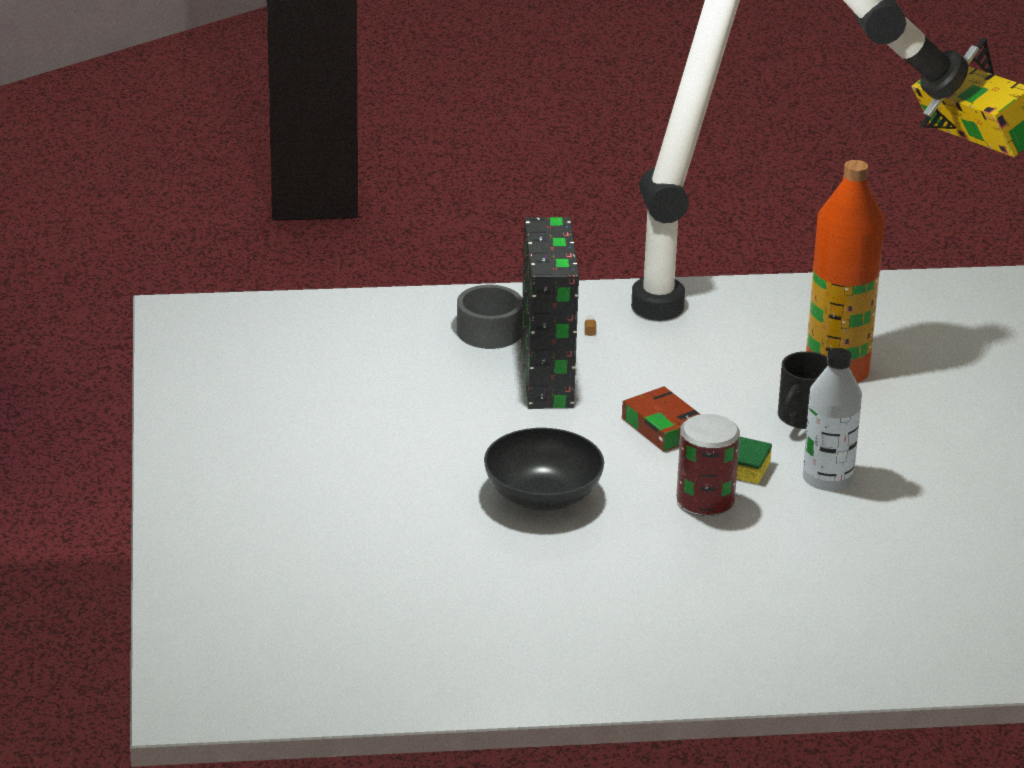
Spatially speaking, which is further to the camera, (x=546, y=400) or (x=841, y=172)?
(x=841, y=172)

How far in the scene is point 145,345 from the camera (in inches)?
159.77

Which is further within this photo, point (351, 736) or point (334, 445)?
point (334, 445)

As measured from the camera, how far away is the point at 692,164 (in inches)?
233.88

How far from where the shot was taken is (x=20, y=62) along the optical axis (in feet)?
20.239

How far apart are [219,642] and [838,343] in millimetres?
976

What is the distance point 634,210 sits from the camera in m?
5.777

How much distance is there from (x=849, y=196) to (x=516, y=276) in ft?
5.666

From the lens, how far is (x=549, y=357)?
153.67 inches

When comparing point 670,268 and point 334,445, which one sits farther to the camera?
point 670,268

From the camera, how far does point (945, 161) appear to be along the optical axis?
5975 millimetres

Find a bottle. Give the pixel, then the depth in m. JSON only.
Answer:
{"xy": [832, 425], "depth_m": 3.746}

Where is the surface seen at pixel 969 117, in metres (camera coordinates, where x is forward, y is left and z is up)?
(4.049, -0.619, 0.361)

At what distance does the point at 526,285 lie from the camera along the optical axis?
3944 mm

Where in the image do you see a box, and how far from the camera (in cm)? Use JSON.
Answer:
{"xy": [658, 416], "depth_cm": 388.3}

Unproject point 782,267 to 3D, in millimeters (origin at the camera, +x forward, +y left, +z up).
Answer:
(5605, -507, 218)

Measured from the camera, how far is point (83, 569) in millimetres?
4751

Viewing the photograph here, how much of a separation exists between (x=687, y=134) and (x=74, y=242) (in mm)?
1938

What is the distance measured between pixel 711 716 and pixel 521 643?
0.253 meters
